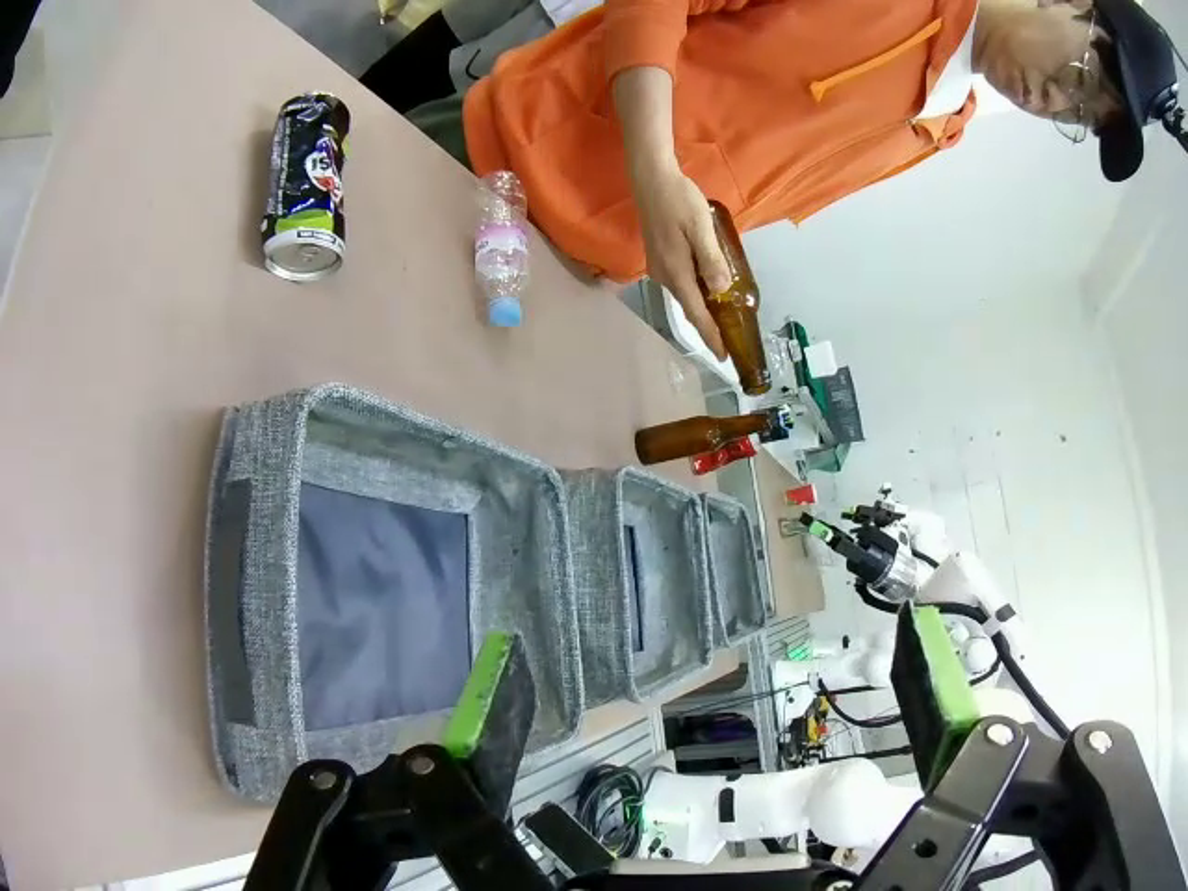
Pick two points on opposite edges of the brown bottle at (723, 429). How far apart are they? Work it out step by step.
True size ≈ 19.0 cm
Edge pixels: (637, 447), (770, 420)
Size in the image = √((770 - 637)² + (447 - 420)²) = 136 px
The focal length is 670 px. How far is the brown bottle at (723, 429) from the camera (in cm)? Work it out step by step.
Distance from the camera = focal length × true size / size in the image = 670 × 19.0 / 136 = 93.6 cm
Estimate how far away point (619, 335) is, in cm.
96.7
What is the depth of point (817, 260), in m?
3.025
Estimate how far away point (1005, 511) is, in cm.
299.6
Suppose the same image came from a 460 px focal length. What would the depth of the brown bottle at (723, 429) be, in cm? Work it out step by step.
Distance from the camera = focal length × true size / size in the image = 460 × 19.0 / 136 = 64.3 cm
